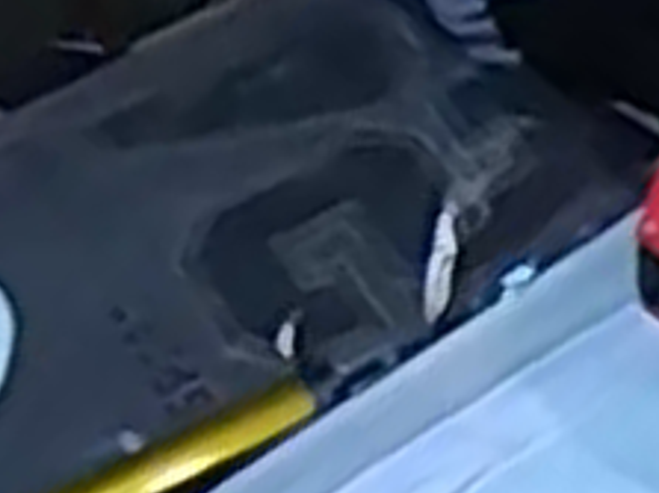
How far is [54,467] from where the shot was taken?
0.871 meters

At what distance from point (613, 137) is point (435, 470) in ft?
0.798

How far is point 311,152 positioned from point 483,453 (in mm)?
233

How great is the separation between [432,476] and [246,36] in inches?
13.75

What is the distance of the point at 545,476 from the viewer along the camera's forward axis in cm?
78.9

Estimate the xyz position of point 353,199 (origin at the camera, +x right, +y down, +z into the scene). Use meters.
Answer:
(0.010, -0.021, 0.961)

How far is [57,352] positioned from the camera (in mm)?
918

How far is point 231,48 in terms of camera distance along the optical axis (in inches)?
42.03

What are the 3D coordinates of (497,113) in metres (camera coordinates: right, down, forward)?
(0.075, -0.059, 0.975)

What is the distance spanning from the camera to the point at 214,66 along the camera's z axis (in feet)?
3.466

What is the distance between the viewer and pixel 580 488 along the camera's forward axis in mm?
781

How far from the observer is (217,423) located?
2.803ft

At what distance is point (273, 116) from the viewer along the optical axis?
3.300 feet

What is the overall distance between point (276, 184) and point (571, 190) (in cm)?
13.3

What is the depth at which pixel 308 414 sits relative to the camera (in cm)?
84.3

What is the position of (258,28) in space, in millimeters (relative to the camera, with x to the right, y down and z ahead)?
(-34, -106, 1080)
